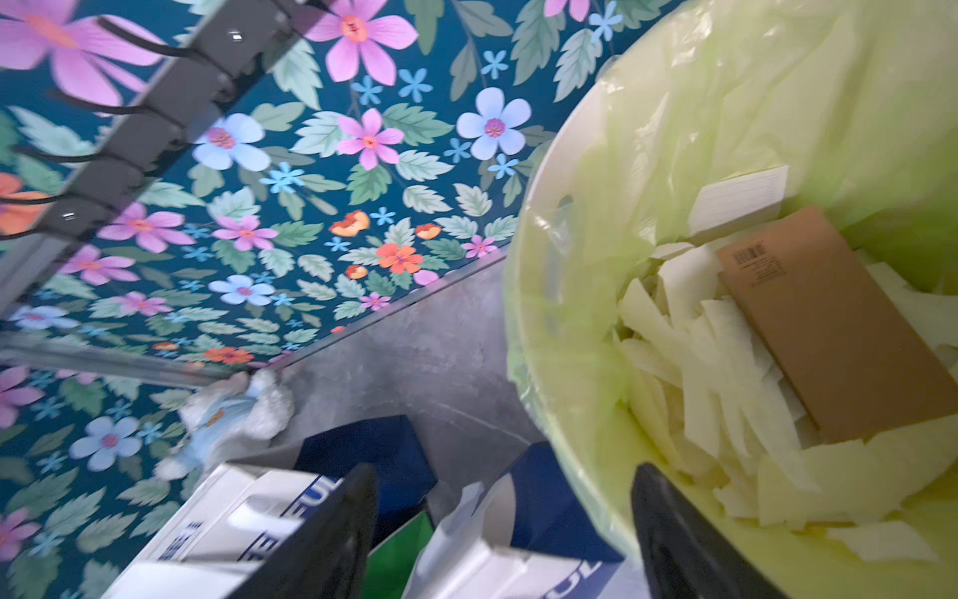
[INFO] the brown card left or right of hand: right
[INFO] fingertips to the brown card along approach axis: 10 centimeters
